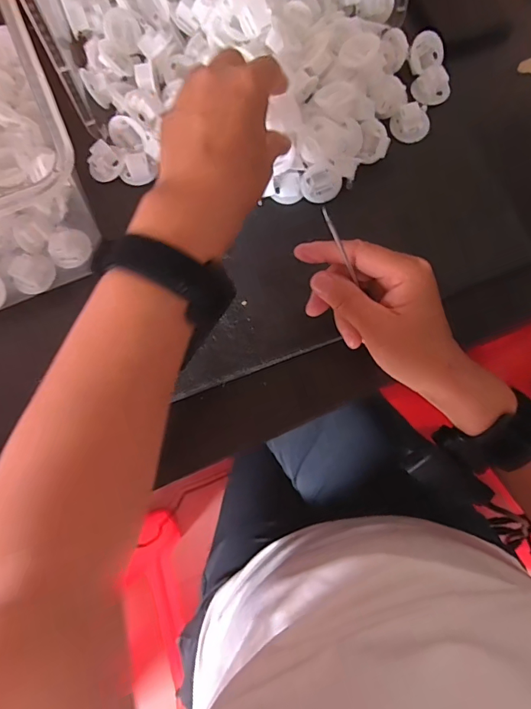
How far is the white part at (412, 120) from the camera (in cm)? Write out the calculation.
Edge pixels: (409, 102), (409, 144)
Real span ~ 3.7 cm
Span in pixels = 144 - 102 = 42 px
Focal length ~ 450 px
Depth = focal length * real span / span in pixels = 450 * 3.7 / 42 = 39.6 cm
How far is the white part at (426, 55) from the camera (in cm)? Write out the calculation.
Edge pixels: (422, 31), (422, 73)
Real span ~ 3.7 cm
Span in pixels = 73 - 31 = 42 px
Depth = focal length * real span / span in pixels = 450 * 3.7 / 42 = 39.6 cm
